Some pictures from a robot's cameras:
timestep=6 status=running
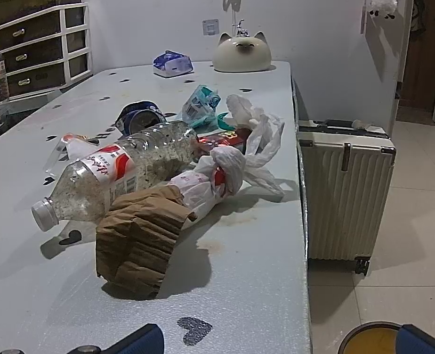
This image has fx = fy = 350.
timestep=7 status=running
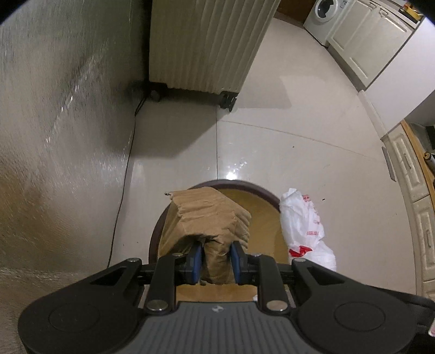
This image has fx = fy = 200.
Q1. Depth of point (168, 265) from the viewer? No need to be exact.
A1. approximately 90 millimeters

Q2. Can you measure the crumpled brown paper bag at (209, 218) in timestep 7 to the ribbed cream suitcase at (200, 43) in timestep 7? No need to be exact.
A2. approximately 592 millimeters

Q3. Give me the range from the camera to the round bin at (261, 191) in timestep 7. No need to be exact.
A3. approximately 325 millimeters

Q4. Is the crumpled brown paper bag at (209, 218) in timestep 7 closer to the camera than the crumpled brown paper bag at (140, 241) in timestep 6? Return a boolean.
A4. true

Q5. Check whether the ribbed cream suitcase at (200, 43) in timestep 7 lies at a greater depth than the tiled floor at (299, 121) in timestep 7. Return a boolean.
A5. false

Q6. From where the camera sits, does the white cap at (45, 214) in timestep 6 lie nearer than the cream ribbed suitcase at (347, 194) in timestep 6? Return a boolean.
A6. true

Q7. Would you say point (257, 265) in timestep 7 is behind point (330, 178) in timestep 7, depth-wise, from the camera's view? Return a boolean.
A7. false

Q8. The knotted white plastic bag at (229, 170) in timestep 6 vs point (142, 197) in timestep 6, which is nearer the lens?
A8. point (142, 197) in timestep 6

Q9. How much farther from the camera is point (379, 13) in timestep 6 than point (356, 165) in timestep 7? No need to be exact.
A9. 177 millimeters

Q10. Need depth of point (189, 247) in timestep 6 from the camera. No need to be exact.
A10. approximately 332 millimeters

